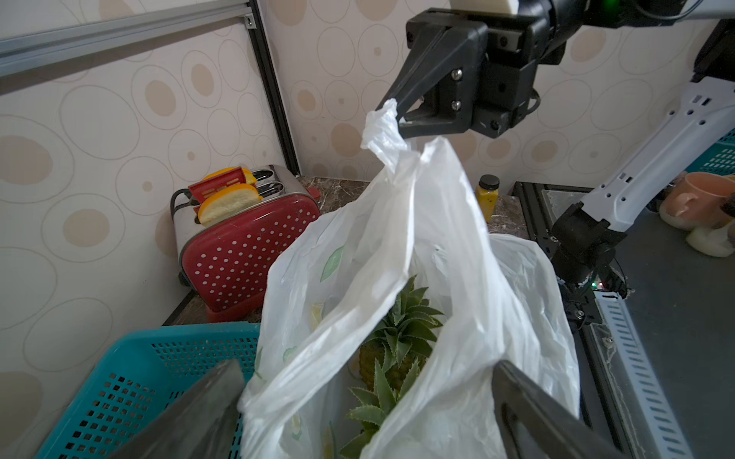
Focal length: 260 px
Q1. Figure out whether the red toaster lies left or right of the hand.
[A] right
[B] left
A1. [B] left

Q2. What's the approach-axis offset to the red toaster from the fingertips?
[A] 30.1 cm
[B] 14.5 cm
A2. [A] 30.1 cm

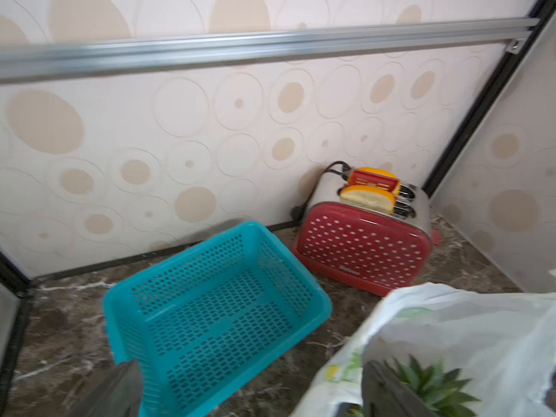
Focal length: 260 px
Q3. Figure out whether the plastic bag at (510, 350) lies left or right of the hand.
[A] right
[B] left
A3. [A] right

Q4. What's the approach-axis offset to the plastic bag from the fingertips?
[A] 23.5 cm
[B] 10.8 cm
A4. [B] 10.8 cm

